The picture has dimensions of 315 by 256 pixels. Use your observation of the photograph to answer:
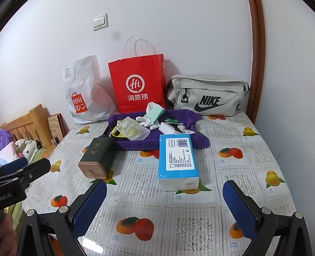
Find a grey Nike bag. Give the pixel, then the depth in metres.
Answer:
(209,91), 0.540 metres

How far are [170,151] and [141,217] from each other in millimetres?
174

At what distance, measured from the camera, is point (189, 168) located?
0.949ft

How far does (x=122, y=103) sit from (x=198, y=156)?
1.442 ft

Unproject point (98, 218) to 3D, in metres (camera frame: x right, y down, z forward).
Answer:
(-0.143, 0.209, 0.248)

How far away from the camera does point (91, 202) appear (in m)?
0.079

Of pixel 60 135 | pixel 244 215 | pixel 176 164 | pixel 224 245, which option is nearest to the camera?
pixel 244 215

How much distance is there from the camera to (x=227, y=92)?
0.532 m

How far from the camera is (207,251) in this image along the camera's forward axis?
168 millimetres

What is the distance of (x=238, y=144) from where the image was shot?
40.9 centimetres

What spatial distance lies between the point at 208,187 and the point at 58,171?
1.616 feet

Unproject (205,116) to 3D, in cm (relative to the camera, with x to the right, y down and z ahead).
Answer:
(21.4, -5.4, 59.1)

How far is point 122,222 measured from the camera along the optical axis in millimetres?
243

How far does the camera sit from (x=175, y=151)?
1.103ft

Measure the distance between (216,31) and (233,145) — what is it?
1.811ft

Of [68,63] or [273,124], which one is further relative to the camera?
[68,63]

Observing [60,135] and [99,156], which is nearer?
[99,156]

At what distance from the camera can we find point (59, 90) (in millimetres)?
745
